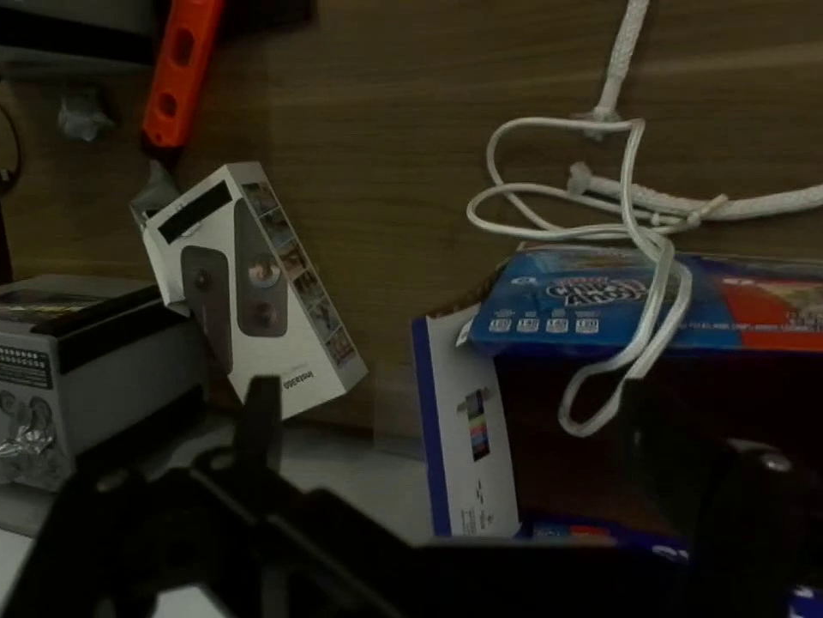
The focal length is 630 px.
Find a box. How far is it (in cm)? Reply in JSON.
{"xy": [237, 277], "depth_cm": 58.1}
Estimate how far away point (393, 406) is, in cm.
62.5
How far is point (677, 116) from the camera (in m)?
0.461
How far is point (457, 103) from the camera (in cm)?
52.2
